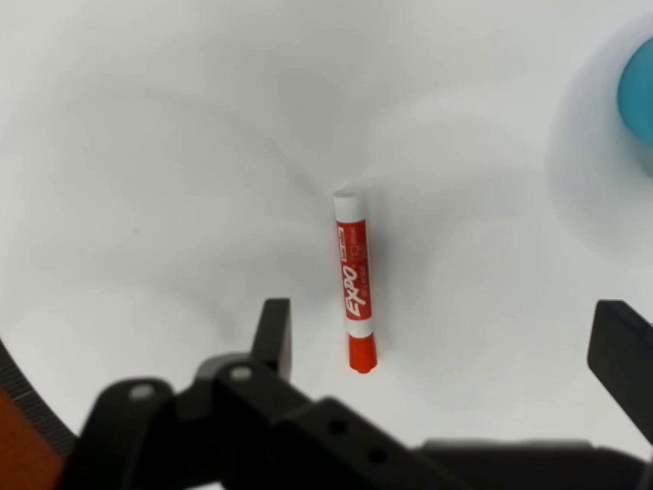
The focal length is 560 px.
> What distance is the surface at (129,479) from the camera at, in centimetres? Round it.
Depth: 9 cm.
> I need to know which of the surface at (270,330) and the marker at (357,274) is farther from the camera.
Looks like the marker at (357,274).
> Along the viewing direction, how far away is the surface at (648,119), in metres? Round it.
Depth: 0.29 m.
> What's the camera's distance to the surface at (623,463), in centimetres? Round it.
About 9 cm.
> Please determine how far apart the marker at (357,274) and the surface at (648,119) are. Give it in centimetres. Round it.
Best guess: 18 cm.
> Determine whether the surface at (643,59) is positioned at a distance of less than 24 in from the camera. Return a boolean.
True
